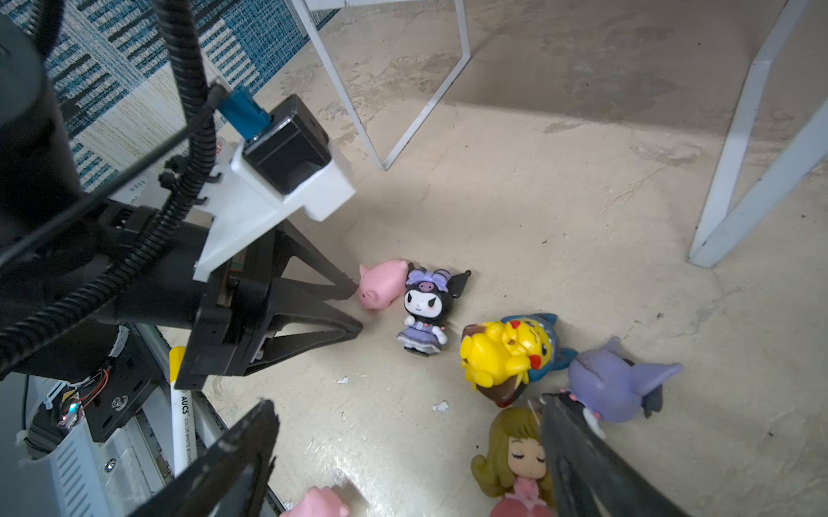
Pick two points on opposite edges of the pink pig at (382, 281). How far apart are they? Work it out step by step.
Real size ≈ 3.5 cm
Endpoints: (382, 263), (382, 308)
Size in the image = 308 - 263 = 45 px
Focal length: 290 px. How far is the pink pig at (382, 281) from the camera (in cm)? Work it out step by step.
Distance from the camera = focal length * real size / size in the image = 290 * 3.5 / 45 = 22.6 cm
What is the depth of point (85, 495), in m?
0.25
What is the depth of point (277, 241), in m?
0.20
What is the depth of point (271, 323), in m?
0.16
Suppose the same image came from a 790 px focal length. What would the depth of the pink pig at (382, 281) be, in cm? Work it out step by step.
Distance from the camera = focal length * real size / size in the image = 790 * 3.5 / 45 = 61.4 cm
